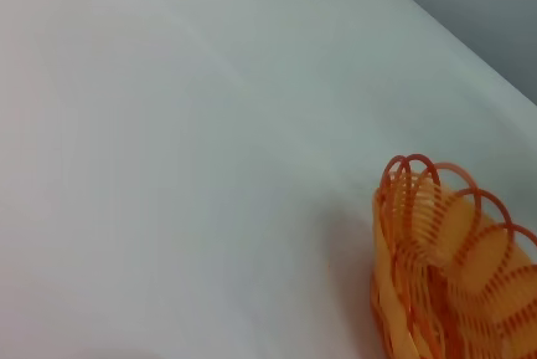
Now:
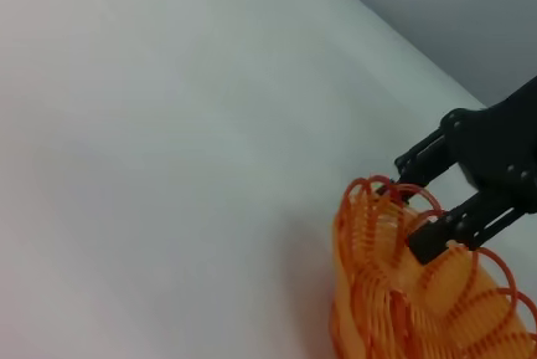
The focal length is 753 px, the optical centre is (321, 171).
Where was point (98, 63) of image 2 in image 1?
[147, 45]
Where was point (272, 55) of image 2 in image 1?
[310, 39]
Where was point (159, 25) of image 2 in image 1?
[203, 9]
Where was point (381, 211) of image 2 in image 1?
[419, 189]
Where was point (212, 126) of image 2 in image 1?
[255, 106]
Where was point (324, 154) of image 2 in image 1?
[362, 135]
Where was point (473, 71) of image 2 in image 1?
[507, 57]
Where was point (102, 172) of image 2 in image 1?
[153, 146]
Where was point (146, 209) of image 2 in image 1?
[196, 182]
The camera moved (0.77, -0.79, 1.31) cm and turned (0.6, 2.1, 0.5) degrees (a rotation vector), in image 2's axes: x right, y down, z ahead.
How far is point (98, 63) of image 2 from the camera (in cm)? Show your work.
Same point in image 1: (147, 45)
Lens distortion: small
With the camera's turn undone = (147, 45) rotated by (-0.6, -2.1, -0.5) degrees = (117, 54)
Shift in x = 117 − 98 = 19 px
Pixels from centre = 117 − 321 = -204 px
Depth = (focal length × move right − pixels from centre × move ahead) / shift = (753 × 0.77 − (-204) × 1.31) / 19 = (579.81 − (-267.24)) / 19 = 847.05 / 19 = 44.6 cm
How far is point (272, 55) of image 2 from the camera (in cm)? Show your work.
Same point in image 1: (310, 39)
Lens distortion: small
With the camera's turn undone = (310, 39) rotated by (-0.6, -2.1, -0.5) degrees = (281, 47)
Shift in x = 281 − 272 = 9 px, too small to triangulate
Depth ≈ 59.8 cm
